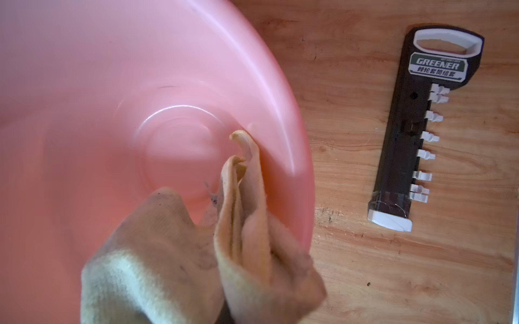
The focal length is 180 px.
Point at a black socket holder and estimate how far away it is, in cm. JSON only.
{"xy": [407, 134], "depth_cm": 25.8}
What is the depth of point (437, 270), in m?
0.259
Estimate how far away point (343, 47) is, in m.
0.287
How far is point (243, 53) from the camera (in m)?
0.076
